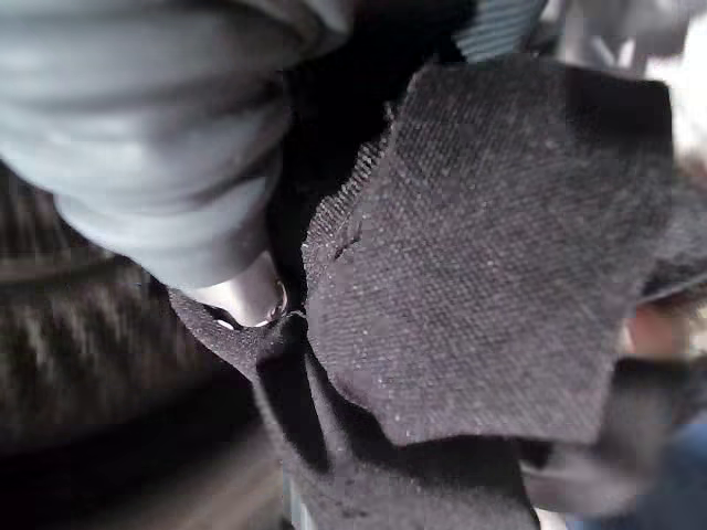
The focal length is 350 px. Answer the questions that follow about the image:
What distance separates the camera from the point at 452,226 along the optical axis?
0.168ft

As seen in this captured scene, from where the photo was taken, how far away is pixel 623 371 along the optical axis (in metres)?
0.075

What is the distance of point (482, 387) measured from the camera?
5.2cm

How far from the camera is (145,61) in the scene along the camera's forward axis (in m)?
0.044

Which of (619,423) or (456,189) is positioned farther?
(619,423)

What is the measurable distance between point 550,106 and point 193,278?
0.227 feet

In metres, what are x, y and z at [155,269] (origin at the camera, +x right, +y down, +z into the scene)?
(-0.036, -0.002, 0.070)

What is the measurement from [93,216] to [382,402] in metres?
0.063

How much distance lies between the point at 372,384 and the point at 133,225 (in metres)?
0.052

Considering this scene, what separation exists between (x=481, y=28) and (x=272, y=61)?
4.9 centimetres

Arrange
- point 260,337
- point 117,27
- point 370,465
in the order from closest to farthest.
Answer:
point 117,27, point 370,465, point 260,337

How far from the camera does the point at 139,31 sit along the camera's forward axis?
0.138ft

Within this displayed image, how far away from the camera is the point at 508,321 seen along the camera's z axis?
50 millimetres

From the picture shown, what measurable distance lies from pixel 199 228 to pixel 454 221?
0.147 feet

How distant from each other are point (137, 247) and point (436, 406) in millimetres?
60

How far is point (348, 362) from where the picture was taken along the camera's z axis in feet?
0.205

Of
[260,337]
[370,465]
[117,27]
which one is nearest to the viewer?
[117,27]

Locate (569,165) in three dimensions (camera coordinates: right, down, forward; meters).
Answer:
(0.032, -0.016, 0.048)

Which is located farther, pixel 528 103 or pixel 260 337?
pixel 260 337

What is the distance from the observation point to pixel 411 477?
0.060 metres

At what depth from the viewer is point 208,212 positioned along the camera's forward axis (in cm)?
6.4

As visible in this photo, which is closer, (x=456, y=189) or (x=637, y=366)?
(x=456, y=189)

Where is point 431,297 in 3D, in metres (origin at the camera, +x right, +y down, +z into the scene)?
(0.014, 0.002, 0.053)
